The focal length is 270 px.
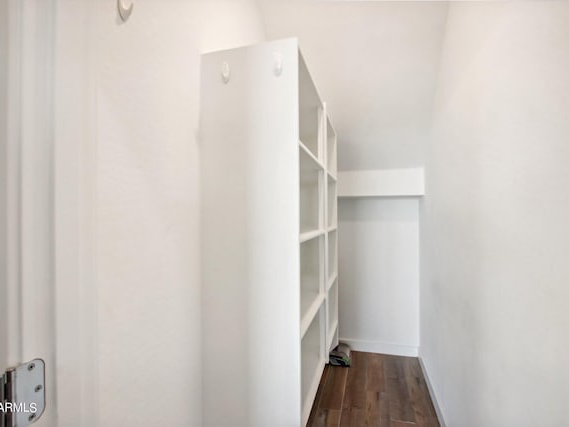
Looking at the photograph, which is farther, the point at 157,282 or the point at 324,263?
the point at 324,263

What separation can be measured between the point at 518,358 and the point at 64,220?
1112 millimetres

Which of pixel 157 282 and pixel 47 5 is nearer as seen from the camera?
pixel 47 5

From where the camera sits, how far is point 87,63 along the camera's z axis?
0.50 metres

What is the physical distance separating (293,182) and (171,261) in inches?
16.8

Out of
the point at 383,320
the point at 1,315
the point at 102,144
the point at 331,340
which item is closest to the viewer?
the point at 1,315

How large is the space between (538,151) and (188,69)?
0.98m

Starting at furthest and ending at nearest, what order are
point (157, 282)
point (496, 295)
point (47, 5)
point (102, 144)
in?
point (496, 295), point (157, 282), point (102, 144), point (47, 5)

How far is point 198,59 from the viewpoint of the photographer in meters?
0.90

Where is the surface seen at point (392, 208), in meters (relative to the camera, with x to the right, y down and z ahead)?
(0.96, -0.04, 2.38)

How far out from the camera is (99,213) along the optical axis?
550 millimetres

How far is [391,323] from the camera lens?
2371mm

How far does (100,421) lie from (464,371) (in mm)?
1304

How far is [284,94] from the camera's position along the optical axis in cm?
84

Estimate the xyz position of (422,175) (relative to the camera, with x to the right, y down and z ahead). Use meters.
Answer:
(1.08, -0.30, 2.10)

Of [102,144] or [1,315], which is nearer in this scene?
[1,315]

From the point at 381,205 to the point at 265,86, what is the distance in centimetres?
184

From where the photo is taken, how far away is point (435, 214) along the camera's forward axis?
5.67 feet

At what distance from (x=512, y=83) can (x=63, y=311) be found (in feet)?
3.85

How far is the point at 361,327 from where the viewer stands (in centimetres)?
244

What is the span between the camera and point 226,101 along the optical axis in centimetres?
89

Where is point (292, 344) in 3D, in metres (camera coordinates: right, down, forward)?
(0.02, 0.40, 0.83)

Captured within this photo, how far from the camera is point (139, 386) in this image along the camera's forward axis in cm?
66
